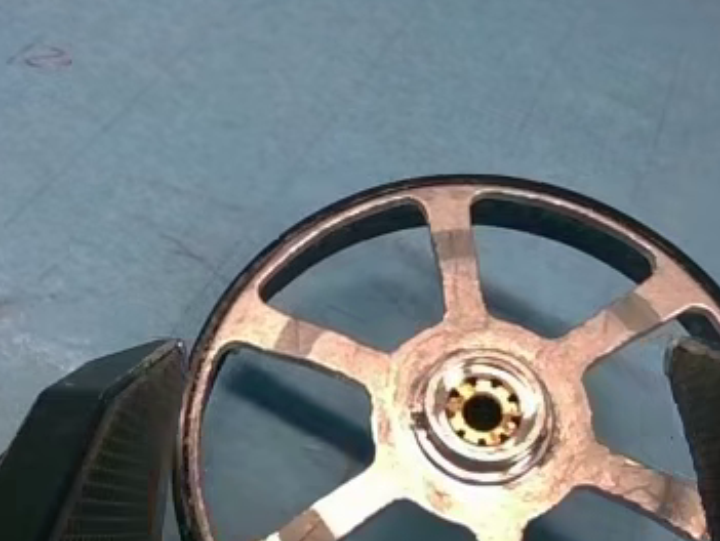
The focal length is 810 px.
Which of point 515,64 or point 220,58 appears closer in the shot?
point 220,58

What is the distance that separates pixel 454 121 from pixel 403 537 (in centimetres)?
10.0

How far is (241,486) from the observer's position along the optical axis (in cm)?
12.5

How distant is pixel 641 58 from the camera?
0.23 metres

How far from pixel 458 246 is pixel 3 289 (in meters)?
0.08

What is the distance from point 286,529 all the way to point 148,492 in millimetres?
24

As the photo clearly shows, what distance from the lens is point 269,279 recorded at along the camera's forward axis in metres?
0.12

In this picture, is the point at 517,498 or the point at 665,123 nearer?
the point at 517,498

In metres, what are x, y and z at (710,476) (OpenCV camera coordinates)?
(0.042, 0.025, 0.098)

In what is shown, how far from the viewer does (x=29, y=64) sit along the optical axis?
16.6 centimetres

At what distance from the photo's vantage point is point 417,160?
0.18 meters

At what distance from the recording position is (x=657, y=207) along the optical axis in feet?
0.63

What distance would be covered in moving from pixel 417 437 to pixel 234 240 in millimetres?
60

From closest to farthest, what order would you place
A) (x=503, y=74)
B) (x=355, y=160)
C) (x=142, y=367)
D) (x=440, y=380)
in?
(x=142, y=367), (x=440, y=380), (x=355, y=160), (x=503, y=74)

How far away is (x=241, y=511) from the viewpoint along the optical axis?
4.82 inches

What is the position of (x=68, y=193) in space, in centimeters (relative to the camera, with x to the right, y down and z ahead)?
(-5.4, -1.4, 14.9)

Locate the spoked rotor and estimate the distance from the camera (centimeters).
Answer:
[478,455], 10.8 centimeters

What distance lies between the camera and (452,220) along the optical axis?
5.05 inches
